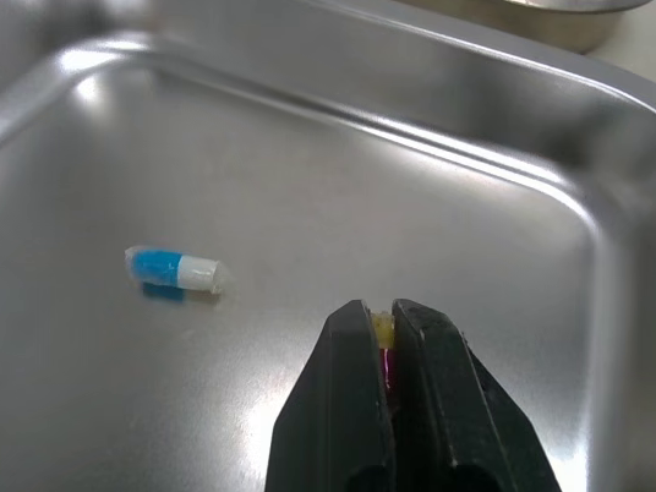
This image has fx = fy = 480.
Where along the depth axis is the blue-white capsule, counting from the camera in cm? Roughly is fine. Leave out the unit.
11
Along whichever side is longest, how long is the blue-white capsule in cm? Roughly is fine. Leave out the unit.
2
